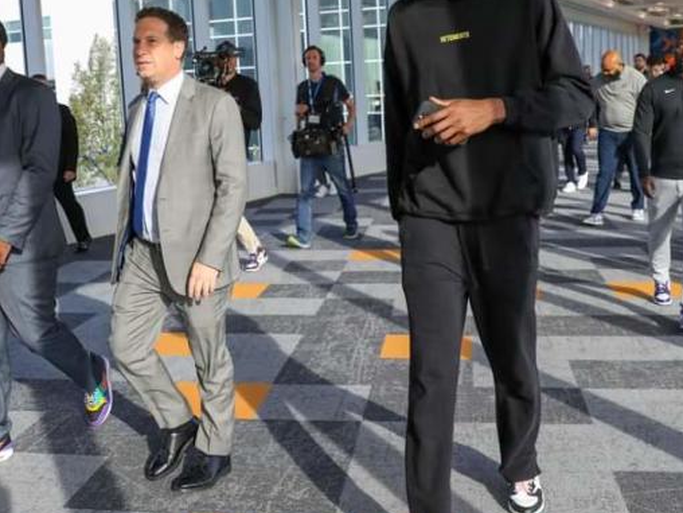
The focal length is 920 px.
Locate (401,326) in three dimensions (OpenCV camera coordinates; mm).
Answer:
(377, 446, 5973)

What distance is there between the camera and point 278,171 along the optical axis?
47.1 ft

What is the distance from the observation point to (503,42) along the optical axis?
8.64 feet

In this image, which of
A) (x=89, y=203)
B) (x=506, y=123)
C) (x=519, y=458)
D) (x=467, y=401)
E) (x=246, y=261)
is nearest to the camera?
(x=506, y=123)

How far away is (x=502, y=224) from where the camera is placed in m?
2.70

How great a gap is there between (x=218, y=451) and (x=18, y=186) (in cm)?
129

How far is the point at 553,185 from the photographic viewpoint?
2755mm

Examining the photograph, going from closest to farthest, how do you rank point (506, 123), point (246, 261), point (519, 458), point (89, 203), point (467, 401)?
1. point (506, 123)
2. point (519, 458)
3. point (467, 401)
4. point (246, 261)
5. point (89, 203)

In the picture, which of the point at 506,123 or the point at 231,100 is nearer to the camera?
the point at 506,123

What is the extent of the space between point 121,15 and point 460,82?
9524mm

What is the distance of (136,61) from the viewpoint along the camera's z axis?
131 inches

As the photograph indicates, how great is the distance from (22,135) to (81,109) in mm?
7672

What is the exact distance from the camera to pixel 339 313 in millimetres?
6367

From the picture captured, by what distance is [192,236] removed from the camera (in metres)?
3.30

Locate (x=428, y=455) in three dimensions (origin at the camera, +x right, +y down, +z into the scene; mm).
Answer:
(244, 567, 2682)

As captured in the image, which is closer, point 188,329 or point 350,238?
point 188,329

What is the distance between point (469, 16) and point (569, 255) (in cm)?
599

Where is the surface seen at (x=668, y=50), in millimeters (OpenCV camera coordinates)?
(2131, -1350, 6216)

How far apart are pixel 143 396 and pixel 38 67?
7403 mm

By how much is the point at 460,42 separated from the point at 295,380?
8.66 feet

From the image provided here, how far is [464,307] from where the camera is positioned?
284 centimetres

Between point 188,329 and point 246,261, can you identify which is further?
point 246,261

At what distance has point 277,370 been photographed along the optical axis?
16.6 feet
